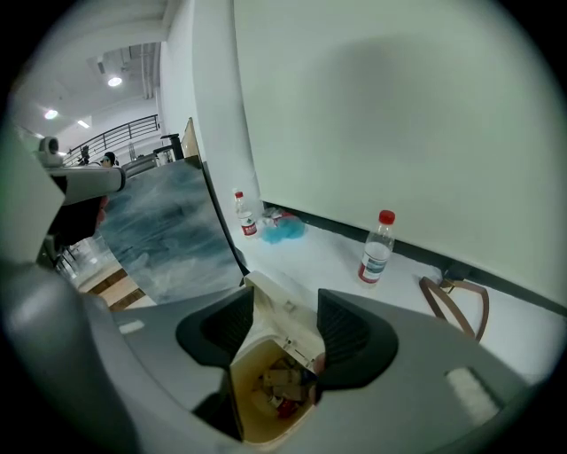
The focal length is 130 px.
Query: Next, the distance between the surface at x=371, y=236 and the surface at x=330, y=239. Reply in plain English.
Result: The 3D distance between the surface at x=371, y=236 and the surface at x=330, y=239 comes to 26.9 centimetres.
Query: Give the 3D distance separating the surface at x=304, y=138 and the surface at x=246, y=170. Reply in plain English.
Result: The distance from the surface at x=304, y=138 to the surface at x=246, y=170 is 35.9 centimetres.
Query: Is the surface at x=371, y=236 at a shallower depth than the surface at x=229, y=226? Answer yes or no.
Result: Yes
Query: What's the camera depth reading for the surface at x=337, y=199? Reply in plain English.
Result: The surface at x=337, y=199 appears at a camera distance of 40.6 centimetres.
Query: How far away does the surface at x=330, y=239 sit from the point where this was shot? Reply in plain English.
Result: From the lens, the surface at x=330, y=239 is about 53.3 centimetres away.
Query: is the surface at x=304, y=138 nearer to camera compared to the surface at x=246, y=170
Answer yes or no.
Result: Yes
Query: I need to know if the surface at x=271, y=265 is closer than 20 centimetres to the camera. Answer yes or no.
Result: No
